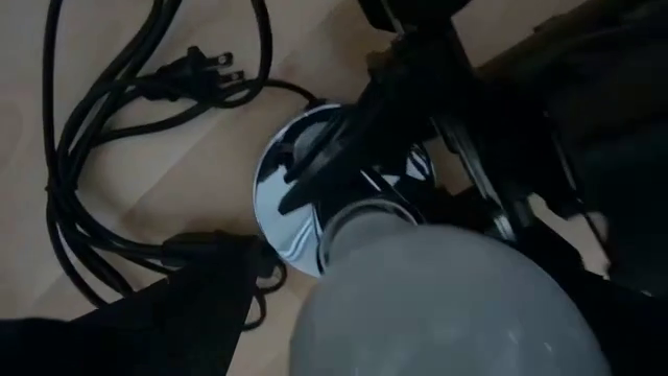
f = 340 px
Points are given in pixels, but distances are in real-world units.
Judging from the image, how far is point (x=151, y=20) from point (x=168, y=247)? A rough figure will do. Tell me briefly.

Close to 122 mm.

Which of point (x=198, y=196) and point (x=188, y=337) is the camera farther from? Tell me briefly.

Point (x=198, y=196).

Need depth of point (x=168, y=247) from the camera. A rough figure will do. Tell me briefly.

Estimated at 193 mm.

